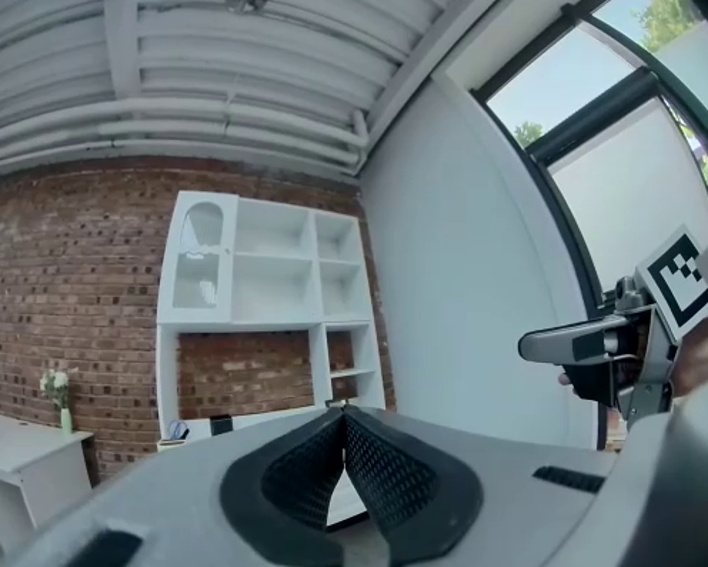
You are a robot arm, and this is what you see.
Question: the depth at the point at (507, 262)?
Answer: roughly 89 cm

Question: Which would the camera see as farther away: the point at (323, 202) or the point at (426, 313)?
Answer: the point at (323, 202)

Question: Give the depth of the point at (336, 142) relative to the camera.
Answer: roughly 154 cm

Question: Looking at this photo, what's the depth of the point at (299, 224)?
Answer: roughly 125 cm

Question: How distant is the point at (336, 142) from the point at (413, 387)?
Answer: roughly 186 cm

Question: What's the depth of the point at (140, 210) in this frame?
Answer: roughly 94 cm

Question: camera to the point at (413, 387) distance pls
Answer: roughly 127 cm

